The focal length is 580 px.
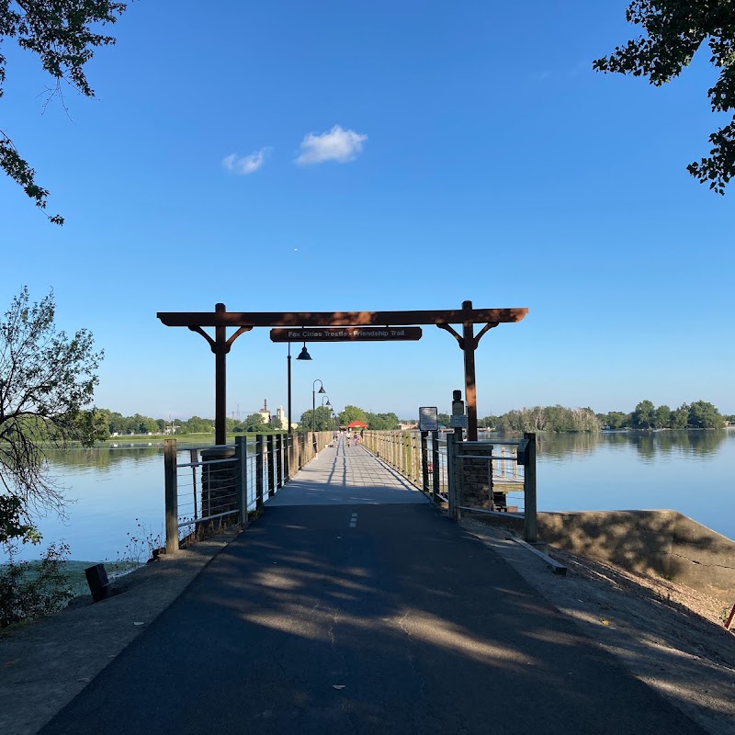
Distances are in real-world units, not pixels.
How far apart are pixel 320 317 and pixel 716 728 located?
37.4ft

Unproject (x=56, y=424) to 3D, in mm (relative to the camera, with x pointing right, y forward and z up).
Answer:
(-5545, 10297, -1008)

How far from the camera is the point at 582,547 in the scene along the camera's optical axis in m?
12.2

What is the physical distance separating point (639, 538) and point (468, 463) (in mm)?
4284

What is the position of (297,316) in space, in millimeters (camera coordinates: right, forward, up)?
(-1649, 13547, 1196)

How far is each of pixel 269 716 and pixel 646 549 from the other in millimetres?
11513

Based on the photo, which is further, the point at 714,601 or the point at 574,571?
the point at 714,601

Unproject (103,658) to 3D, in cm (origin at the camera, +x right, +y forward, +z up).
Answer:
(-190, 415, -209)

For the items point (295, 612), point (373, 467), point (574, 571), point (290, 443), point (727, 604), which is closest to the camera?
point (295, 612)

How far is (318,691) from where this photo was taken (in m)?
3.50

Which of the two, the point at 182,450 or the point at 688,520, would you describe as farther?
the point at 688,520

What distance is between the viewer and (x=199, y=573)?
21.6 feet

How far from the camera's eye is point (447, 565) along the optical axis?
671 cm

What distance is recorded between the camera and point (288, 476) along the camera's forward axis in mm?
18266

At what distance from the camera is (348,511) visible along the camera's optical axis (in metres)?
11.2

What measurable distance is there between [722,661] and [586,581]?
1878mm

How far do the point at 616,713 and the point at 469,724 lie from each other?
86cm

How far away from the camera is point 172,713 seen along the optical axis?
3.26 metres

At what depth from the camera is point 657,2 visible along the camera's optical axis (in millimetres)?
8680

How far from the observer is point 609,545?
12.3m

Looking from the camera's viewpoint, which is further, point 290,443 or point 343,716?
point 290,443

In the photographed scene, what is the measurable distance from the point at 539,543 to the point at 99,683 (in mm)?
6165

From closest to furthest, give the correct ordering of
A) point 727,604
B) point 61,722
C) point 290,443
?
point 61,722
point 727,604
point 290,443
